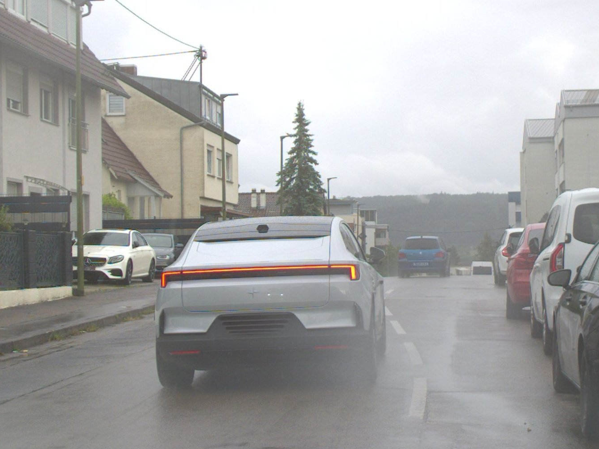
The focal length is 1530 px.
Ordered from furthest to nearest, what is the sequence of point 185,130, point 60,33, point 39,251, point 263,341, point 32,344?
1. point 185,130
2. point 60,33
3. point 39,251
4. point 32,344
5. point 263,341

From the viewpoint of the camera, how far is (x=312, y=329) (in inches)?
497

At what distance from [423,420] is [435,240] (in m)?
43.3

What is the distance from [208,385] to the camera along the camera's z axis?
12713 mm

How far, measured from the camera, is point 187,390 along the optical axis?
12.6m

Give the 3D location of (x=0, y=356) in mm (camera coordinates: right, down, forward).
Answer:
(-3700, 1616, 18859)

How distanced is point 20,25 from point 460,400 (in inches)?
1060

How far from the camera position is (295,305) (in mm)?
12581

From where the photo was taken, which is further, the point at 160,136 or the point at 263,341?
the point at 160,136

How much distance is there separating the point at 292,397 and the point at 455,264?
41.8 m

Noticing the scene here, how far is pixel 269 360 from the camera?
495 inches

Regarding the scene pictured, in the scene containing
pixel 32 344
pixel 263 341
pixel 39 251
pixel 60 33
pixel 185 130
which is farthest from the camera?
pixel 185 130

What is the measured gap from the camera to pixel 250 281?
12.7 m

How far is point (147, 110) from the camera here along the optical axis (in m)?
69.2

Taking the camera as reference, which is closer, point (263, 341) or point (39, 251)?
point (263, 341)

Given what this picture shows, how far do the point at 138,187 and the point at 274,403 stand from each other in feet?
169

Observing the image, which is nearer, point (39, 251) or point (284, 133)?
point (284, 133)

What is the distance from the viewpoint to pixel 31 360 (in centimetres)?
1865

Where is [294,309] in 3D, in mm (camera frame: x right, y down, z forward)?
(-44, 699, 12626)

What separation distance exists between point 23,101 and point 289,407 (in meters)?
29.3

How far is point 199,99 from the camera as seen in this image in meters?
70.4

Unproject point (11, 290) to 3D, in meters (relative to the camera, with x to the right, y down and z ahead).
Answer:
(-5.03, 1.16, 26.65)

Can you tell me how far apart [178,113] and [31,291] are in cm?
4151
